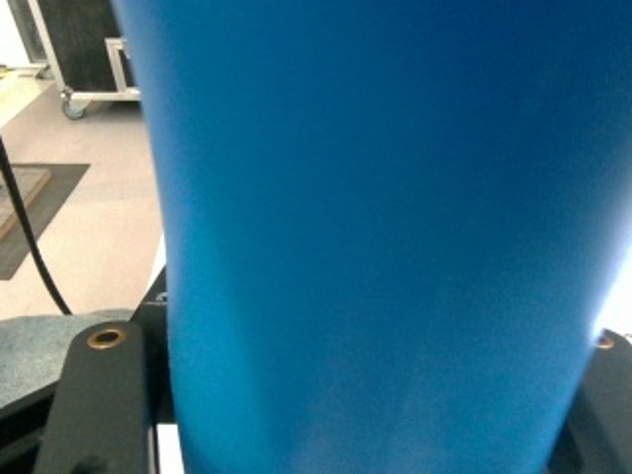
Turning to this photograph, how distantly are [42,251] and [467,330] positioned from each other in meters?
1.47

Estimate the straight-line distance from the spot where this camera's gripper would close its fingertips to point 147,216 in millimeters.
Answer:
1434

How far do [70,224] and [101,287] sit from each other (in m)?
0.37

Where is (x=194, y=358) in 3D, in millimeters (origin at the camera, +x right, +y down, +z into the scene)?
(-17, 17, 59)

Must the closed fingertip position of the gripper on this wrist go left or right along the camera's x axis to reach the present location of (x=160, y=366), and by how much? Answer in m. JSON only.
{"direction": "left", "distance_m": 0.029}

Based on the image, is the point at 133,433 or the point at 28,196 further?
the point at 28,196

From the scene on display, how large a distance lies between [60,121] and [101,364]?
2.33 metres

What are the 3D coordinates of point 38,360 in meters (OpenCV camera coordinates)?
(-0.200, 0.089, 0.293)

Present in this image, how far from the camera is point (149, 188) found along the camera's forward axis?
1.55 meters

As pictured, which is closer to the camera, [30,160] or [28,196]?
[28,196]

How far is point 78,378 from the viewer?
0.06m

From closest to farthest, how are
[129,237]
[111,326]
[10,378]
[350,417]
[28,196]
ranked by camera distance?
[350,417] → [111,326] → [10,378] → [129,237] → [28,196]

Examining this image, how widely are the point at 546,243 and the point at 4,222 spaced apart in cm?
163.3

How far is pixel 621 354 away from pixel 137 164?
5.959 feet

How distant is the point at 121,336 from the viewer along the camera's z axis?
0.07 meters

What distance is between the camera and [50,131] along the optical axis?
189.8cm

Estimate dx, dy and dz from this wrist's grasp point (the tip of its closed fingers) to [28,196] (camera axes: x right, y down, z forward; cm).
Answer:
(-103.6, -15.3, 135.0)

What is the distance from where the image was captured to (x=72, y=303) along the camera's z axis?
1.09 meters

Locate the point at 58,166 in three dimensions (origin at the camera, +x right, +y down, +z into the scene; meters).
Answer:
(-1.042, -0.284, 1.651)

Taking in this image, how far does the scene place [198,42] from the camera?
0.122 feet

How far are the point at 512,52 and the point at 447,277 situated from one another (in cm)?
2.1

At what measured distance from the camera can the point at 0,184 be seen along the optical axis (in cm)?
147.7

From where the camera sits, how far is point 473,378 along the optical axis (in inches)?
2.07

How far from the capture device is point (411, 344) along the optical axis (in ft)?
0.16

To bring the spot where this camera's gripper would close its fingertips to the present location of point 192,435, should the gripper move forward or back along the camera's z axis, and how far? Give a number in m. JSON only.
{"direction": "back", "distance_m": 0.046}

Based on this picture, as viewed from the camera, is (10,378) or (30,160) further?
(30,160)

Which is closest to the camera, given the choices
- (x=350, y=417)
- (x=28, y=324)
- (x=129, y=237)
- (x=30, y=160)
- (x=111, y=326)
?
(x=350, y=417)
